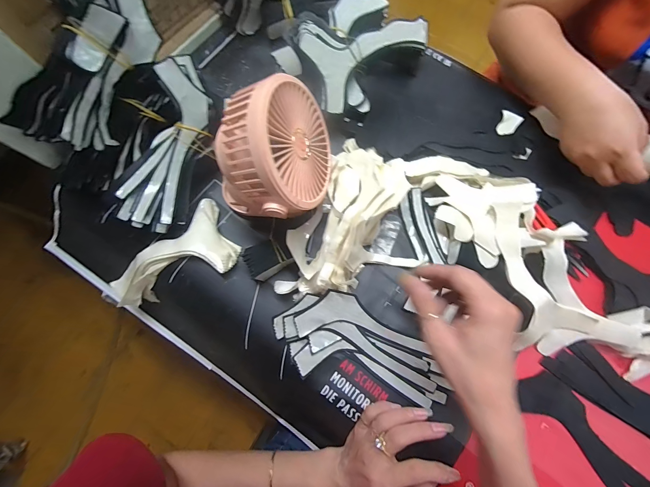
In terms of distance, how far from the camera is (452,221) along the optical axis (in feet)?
1.193

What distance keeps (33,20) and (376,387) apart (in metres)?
0.565

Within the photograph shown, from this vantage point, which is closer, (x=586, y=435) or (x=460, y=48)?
(x=586, y=435)

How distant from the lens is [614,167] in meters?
0.337

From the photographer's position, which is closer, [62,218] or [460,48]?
[62,218]

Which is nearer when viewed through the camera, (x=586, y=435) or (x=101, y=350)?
(x=586, y=435)

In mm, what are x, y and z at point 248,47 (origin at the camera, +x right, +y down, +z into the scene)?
(-118, -304, 457)

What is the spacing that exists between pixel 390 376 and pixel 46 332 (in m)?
1.247

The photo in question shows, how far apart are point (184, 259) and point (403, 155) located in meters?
0.322

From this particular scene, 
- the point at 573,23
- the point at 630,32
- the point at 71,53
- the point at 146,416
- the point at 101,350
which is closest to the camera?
the point at 71,53

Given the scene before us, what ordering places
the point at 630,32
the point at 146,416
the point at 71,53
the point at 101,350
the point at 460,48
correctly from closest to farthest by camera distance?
1. the point at 71,53
2. the point at 630,32
3. the point at 146,416
4. the point at 101,350
5. the point at 460,48

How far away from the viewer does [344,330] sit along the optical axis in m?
0.348

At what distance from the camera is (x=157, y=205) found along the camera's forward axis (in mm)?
360

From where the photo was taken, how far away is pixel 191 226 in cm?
38.3

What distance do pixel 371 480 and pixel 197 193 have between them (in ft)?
1.238

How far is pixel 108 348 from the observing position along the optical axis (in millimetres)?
1061

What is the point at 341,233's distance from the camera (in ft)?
1.065

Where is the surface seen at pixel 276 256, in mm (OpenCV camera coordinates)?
(-58, 15, 349)

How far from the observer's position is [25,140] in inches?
14.17

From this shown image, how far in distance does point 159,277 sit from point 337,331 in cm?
24.7

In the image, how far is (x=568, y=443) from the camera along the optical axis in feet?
1.079

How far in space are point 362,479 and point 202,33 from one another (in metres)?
0.637

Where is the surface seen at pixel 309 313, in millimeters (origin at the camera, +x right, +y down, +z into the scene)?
(-18, 82, 343)
